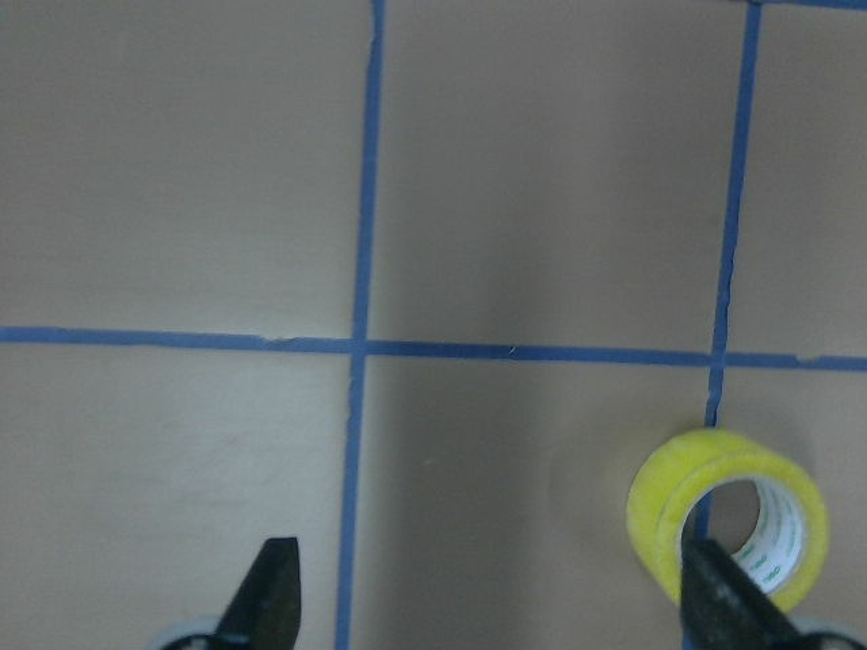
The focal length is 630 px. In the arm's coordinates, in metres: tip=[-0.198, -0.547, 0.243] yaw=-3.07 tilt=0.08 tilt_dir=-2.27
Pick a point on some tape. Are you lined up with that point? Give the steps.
Tape: at (783, 554)
Spot straight below the gripper: (437, 392)
Gap right in the picture ~ 0.218 m
Gap up in the picture ~ -0.108 m
Picture right, in the arm's axes = (cos(yaw), sin(yaw)) = (cos(-3.07), sin(-3.07)) = (-0.997, -0.072)
Picture up, in the arm's axes = (-sin(yaw), cos(yaw)) = (0.072, -0.997)
Move = gap right * picture right + gap up * picture up = 0.218 * (-0.997, -0.072) + (-0.108) * (0.072, -0.997) = (-0.225, 0.092) m
New position = tip + move = (-0.198, -0.547) + (-0.225, 0.092) = (-0.423, -0.455) m
Distance to move = sqrt((-0.225)**2 + 0.092**2) = 0.243 m
Lined up (within 0.02 m)? 0.243 >= 0.02, so no
